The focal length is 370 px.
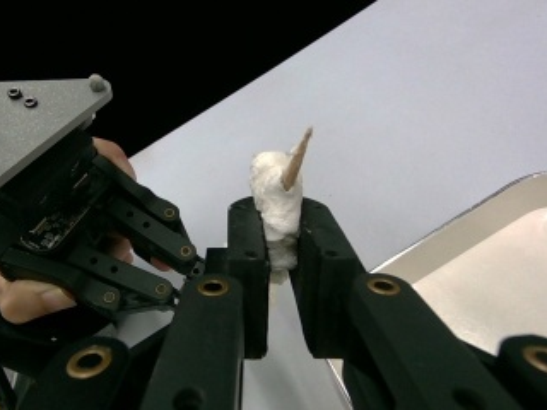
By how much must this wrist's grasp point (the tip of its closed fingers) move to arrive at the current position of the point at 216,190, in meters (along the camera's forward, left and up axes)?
(0.216, 0.051, 0.019)

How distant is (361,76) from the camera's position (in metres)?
0.36

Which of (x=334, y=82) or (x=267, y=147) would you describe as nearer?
(x=267, y=147)

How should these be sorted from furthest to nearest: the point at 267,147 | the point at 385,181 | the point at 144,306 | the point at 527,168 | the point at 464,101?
the point at 267,147 → the point at 464,101 → the point at 385,181 → the point at 527,168 → the point at 144,306

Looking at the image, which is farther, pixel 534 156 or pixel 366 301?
pixel 534 156

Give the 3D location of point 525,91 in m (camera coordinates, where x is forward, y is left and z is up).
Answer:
(0.258, -0.165, 0.075)

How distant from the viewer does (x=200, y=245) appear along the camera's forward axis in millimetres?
287

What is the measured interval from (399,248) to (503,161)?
0.08m

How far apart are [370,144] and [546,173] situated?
0.12 m

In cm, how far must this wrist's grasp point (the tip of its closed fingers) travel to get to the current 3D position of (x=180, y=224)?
8.7

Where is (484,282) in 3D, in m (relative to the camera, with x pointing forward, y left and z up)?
(0.181, -0.098, -0.036)

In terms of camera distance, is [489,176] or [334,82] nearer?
[489,176]

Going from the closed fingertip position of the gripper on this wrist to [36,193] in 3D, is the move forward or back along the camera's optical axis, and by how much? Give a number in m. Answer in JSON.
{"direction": "forward", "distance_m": 0.023}

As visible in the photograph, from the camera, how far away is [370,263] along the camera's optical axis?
0.21 m

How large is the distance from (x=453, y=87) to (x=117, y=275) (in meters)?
0.27

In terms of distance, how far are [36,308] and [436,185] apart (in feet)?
0.75

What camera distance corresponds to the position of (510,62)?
28.5cm

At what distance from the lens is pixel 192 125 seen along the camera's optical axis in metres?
0.45

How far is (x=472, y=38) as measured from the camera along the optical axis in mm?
326

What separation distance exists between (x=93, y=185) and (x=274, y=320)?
12.3 cm

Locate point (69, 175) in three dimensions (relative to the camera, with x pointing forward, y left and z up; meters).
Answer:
(0.151, 0.087, 0.013)

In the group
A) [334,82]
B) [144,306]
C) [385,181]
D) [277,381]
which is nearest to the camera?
[144,306]

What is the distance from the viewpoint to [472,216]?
0.19 m

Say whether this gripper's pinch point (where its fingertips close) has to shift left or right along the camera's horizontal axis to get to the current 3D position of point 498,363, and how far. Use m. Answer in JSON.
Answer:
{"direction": "right", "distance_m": 0.034}

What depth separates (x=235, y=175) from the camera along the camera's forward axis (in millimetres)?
334

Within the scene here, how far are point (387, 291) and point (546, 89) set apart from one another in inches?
9.94

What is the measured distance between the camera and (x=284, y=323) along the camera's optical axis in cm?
21.0
